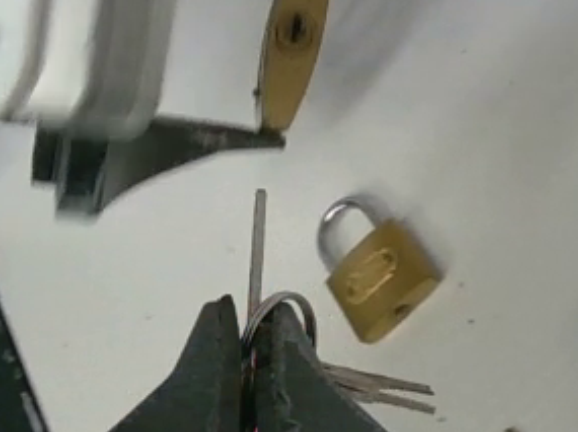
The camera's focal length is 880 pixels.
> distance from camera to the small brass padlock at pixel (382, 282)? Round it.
0.32 m
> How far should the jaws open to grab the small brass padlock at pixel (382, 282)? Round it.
0.04 m
